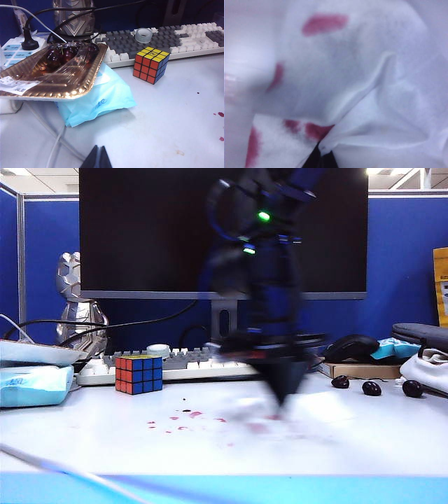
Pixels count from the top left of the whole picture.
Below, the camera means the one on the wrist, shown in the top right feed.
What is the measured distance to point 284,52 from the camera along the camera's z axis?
0.335 ft

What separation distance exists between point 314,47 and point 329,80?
0.024 meters

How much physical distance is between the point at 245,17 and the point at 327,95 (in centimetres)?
6.9

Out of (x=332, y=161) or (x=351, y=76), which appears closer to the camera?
(x=332, y=161)

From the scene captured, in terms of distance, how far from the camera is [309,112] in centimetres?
10.6

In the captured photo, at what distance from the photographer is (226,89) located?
9.9cm

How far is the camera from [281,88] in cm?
10.4

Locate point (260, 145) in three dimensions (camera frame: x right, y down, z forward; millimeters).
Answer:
(-50, 40, 103)

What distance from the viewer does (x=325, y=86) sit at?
4.20 inches

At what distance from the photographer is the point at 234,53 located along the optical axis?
0.098 metres

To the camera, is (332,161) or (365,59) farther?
(365,59)

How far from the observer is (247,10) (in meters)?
0.095

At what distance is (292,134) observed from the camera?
0.343ft

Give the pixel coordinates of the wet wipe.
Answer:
(364, 87)

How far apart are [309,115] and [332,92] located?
0.022 metres

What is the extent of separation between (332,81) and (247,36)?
0.059 meters

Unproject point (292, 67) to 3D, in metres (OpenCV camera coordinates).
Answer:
(-0.029, -0.010, 0.103)
